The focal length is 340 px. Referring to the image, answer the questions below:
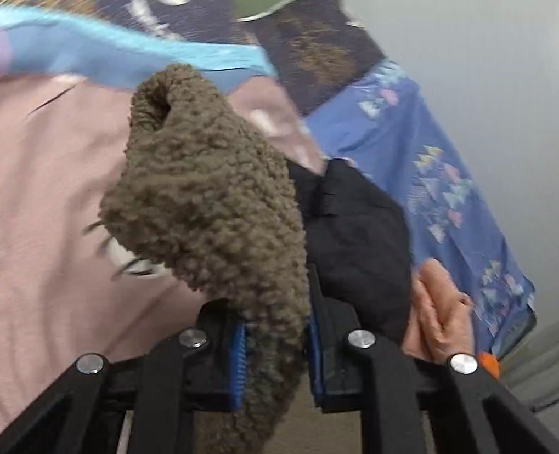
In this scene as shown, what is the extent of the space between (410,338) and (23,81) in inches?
24.16

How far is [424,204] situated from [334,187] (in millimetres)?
951

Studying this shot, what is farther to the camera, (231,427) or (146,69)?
(146,69)

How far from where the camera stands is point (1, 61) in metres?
0.179

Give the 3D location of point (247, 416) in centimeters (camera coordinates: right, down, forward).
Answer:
(-1.0, 6.2, 9.7)

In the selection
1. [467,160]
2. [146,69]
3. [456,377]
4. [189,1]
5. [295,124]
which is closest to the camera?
[456,377]

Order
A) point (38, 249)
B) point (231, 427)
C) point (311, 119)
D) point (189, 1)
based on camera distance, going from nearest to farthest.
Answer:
point (231, 427) → point (38, 249) → point (189, 1) → point (311, 119)

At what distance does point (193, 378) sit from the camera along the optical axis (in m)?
0.069

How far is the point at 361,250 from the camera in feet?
1.322

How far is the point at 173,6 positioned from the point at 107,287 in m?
0.562

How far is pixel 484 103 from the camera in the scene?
124.0 centimetres

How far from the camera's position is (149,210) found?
0.262 ft

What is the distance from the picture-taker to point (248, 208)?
88 millimetres

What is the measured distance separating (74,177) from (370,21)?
1459 mm

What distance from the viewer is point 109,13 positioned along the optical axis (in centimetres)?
35.5

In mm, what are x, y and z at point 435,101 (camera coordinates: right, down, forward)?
(690, -535, 1292)

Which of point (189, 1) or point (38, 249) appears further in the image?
point (189, 1)

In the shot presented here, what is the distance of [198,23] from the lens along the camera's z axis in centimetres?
58.7

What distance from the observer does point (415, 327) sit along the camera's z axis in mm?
523

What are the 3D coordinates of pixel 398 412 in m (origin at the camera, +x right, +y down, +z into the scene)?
(0.023, 0.036, 0.055)

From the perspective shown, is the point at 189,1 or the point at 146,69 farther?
the point at 189,1

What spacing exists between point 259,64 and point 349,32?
2.332 feet

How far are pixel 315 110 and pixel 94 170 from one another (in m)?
0.998
